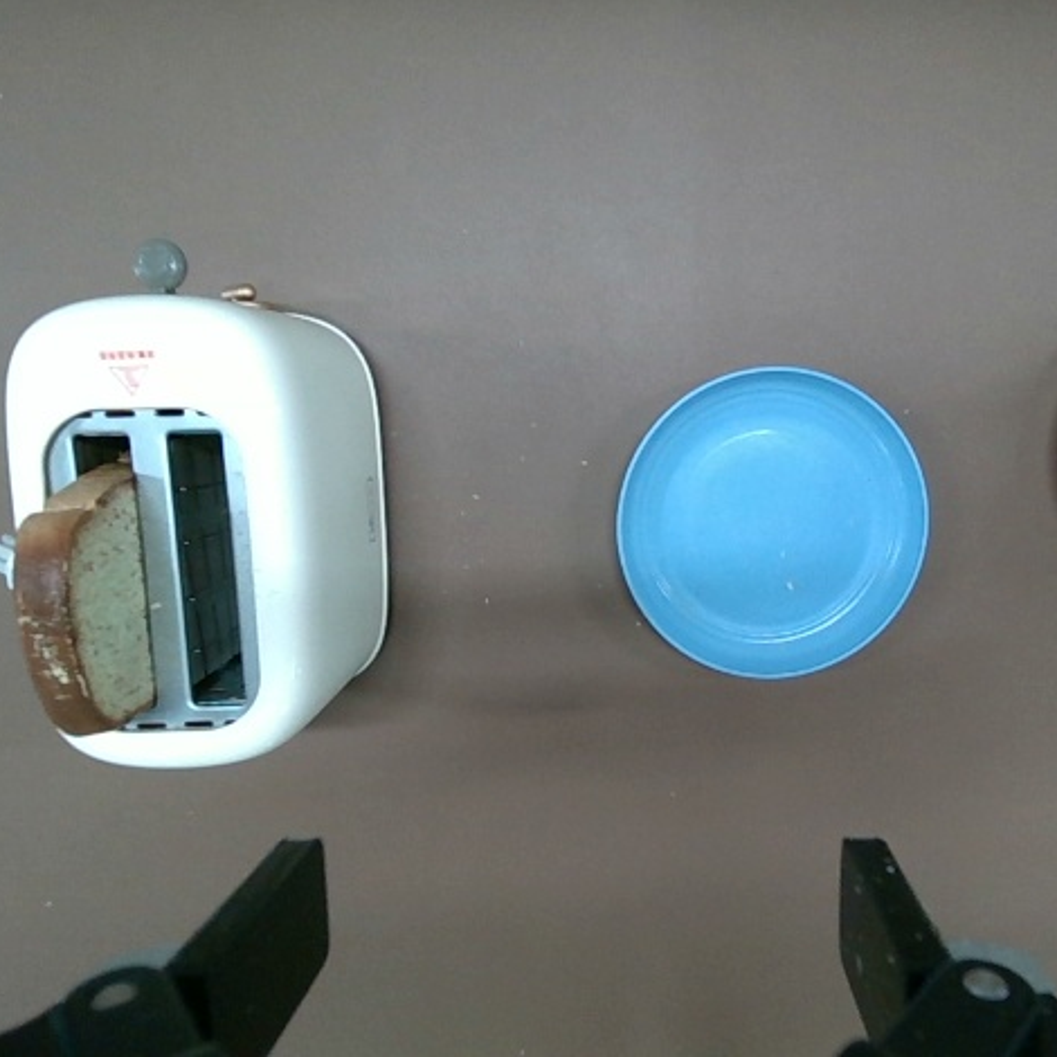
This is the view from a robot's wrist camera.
1. Which of these is longer in real life, the slice or the blue plate at (772, 522)?
the blue plate
2. In the camera view, which way is the blue plate at (772, 522) from the slice: left or right?
right
3. For a robot that picked up the toaster, which way would it carry it to reach the blue plate at (772, 522), left or right in the frame?
right
4. If the slice is your reference, is the toaster up or down in this image?
up
